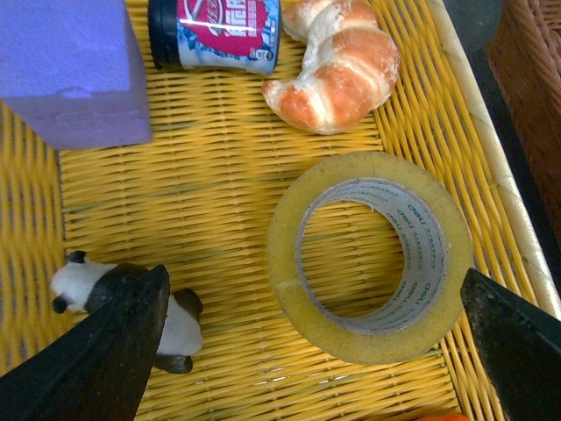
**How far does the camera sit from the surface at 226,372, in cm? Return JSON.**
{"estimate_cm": 20.4}

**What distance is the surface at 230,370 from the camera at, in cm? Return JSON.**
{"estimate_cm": 20.2}

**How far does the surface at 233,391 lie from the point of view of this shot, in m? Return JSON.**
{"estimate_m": 0.201}

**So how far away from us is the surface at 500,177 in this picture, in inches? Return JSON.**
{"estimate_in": 7.7}

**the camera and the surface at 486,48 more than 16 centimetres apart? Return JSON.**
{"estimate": true}

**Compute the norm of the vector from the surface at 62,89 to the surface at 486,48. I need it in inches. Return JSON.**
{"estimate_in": 12.4}

